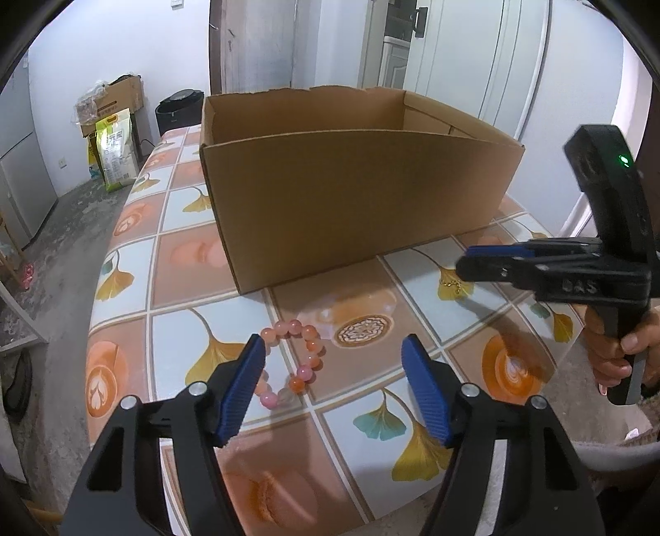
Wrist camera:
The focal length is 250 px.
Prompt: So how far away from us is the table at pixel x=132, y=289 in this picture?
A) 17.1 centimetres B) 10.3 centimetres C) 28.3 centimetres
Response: A

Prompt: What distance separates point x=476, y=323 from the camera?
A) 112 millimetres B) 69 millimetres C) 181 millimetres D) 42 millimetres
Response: C

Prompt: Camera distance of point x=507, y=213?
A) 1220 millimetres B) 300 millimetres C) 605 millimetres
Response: B

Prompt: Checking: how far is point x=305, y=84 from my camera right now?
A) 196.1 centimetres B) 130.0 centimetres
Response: A

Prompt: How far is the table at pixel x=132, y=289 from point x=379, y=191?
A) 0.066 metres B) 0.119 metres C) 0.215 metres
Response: C

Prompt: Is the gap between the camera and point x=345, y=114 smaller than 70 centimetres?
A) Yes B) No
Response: A

